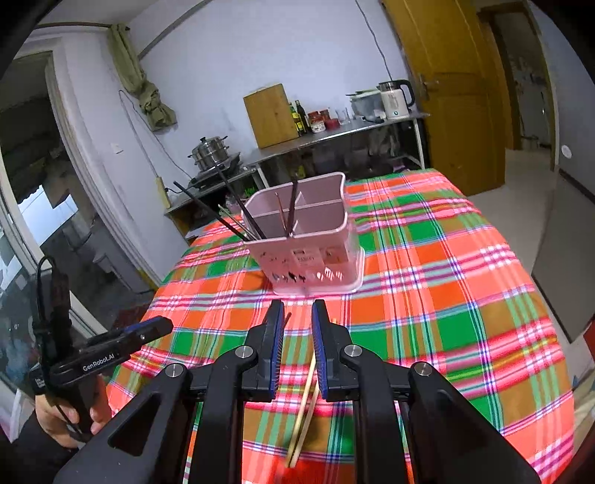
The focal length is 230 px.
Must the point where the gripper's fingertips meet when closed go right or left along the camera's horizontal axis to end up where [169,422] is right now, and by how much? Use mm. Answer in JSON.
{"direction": "left", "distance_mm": 36}

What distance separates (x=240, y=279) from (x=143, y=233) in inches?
47.38

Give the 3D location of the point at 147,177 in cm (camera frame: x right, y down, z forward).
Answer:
(-101.6, -49.2, 126.8)

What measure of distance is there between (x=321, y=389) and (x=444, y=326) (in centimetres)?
22.1

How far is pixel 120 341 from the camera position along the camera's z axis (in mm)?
145

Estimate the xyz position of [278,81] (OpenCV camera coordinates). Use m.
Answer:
(-0.127, -1.230, 1.339)

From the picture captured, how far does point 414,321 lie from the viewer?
0.785 feet

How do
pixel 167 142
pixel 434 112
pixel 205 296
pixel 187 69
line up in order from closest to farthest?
pixel 205 296, pixel 434 112, pixel 187 69, pixel 167 142

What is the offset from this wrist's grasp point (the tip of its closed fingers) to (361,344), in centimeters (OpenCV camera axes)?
(7.7, 7.5, 11.9)

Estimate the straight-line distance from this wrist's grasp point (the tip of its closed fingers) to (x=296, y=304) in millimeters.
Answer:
210

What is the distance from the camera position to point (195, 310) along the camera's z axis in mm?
402

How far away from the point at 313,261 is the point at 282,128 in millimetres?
1495

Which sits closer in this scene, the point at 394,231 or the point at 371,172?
the point at 394,231

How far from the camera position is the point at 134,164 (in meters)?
1.16

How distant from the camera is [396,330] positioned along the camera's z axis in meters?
0.24

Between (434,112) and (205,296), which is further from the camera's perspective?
(434,112)

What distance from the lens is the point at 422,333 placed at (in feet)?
0.73

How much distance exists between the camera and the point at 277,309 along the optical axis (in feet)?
0.35

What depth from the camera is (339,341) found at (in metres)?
0.09

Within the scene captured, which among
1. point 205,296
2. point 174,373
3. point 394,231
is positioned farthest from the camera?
point 205,296

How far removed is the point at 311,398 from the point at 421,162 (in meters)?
1.48

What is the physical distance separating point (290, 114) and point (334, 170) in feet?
1.74

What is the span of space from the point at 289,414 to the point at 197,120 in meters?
1.94

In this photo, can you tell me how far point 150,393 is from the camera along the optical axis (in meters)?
0.05

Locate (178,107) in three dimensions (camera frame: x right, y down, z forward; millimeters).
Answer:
(-946, -1150, 1405)

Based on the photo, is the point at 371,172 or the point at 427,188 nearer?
the point at 427,188

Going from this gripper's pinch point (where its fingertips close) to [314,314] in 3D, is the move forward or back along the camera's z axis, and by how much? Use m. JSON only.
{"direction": "back", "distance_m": 0.022}
